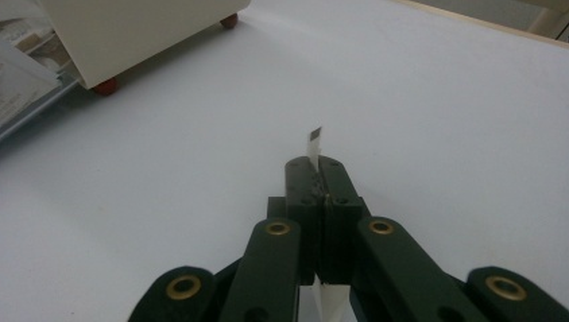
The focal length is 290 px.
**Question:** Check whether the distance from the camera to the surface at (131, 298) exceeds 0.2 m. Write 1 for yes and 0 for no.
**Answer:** 0

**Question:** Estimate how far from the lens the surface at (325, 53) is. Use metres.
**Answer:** 0.247

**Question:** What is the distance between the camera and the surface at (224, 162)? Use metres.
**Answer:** 0.170

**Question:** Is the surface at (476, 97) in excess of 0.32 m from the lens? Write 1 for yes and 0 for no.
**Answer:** 0

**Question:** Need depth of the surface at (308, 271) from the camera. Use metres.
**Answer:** 0.082

